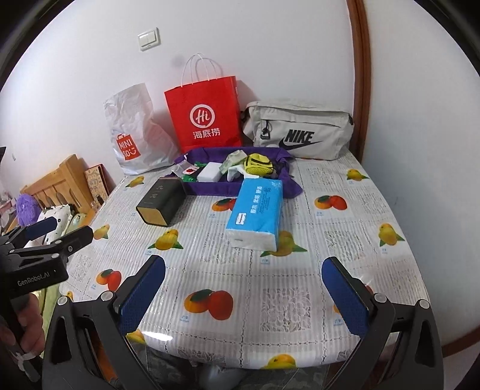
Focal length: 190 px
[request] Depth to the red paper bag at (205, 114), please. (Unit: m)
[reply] about 0.550 m
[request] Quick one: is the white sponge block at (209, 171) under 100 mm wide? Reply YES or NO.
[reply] YES
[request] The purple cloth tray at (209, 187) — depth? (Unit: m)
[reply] about 0.467 m
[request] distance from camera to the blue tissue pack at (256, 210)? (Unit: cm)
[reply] about 33.8 cm
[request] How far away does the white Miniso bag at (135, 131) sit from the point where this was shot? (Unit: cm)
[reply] about 49.6 cm
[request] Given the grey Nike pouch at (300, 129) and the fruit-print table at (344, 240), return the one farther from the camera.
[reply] the grey Nike pouch
